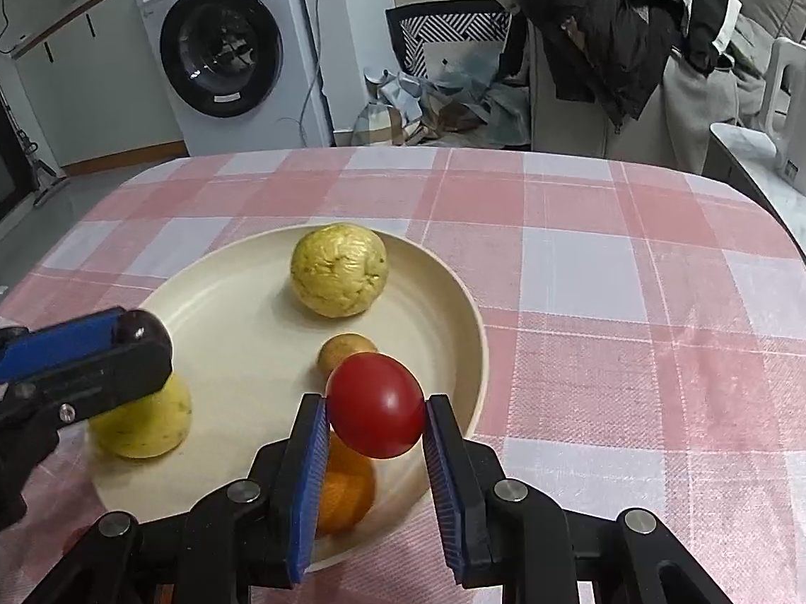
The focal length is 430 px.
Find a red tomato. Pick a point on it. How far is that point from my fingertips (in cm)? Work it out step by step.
Where the fingertips would meet: pixel (375, 423), depth: about 12.9 cm
Red tomato: pixel (375, 403), depth: about 9.7 cm
Ahead = object depth - fingertip depth = 9.7 - 12.9 = -3.2 cm
Right of the fingertips: about 0.0 cm
Down from the fingertips: about -1.4 cm
Total distance = sqrt(ahead^2 + right^2 + down^2) = sqrt((-3.2)^2 + 0.0^2 + (-1.4)^2) = 3.5 cm
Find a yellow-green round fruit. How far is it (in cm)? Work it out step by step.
Position in the image: (339, 266)
Edges: (291, 278), (387, 262)
Size in the image = sqrt((387 - 291)^2 + (278 - 262)^2) = 97 px
True size: about 4.2 cm
Distance from the camera = focal length * true size / size in the image = 430 * 4.2 / 97 = 18.6 cm
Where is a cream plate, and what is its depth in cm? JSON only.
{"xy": [245, 340], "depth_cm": 19.7}
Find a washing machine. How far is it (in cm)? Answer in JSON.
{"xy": [221, 5], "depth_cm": 91.7}
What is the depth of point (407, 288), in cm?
19.8
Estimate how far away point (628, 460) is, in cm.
12.9
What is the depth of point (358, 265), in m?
0.179
